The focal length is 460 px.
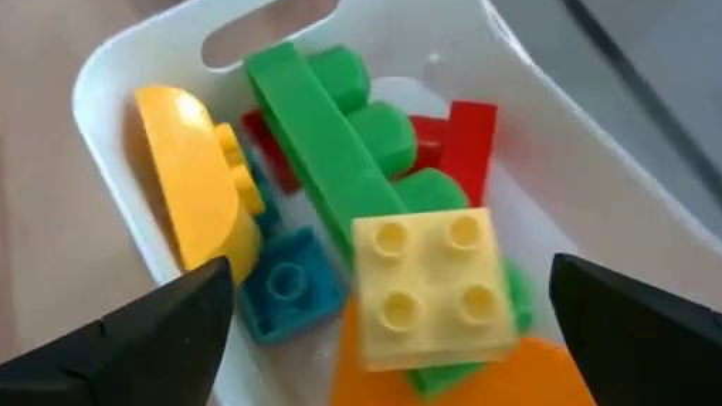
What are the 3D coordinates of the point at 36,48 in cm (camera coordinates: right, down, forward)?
(-16.0, -7.6, 22.6)

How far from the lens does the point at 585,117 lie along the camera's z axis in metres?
0.16

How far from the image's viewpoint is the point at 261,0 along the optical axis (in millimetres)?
150

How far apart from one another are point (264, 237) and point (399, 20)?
0.10 metres

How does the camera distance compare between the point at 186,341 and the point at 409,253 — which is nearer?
the point at 186,341

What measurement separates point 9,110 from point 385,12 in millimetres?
176

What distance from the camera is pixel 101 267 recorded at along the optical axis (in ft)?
0.60

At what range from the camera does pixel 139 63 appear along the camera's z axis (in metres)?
0.13

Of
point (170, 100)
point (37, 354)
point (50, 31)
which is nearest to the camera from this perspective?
point (37, 354)

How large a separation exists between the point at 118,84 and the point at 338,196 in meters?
0.07

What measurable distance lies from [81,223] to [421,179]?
0.467 ft

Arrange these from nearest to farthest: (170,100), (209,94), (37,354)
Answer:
(37,354), (170,100), (209,94)

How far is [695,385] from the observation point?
67 millimetres

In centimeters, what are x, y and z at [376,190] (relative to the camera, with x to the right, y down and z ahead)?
(0.4, -0.3, 13.0)

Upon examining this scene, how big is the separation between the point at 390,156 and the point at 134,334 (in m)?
0.09

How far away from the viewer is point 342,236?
12.6 centimetres

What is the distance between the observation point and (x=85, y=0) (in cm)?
24.3

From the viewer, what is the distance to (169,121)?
0.13m

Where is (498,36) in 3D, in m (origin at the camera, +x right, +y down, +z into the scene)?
(0.051, -0.062, 0.173)

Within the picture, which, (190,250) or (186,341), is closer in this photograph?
(186,341)

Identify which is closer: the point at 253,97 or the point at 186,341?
the point at 186,341

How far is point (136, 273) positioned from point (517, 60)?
168mm

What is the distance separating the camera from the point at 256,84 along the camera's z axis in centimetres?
14.5
